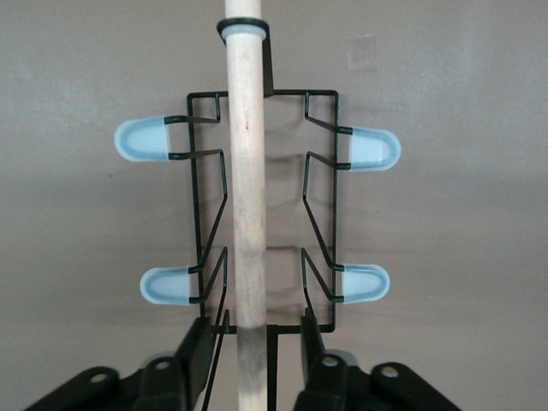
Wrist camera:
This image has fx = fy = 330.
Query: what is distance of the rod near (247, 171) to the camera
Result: Approx. 13.2 cm
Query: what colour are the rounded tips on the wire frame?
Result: they're light blue.
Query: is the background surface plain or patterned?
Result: plain, no pattern
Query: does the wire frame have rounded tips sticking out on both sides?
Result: yes, on both sides
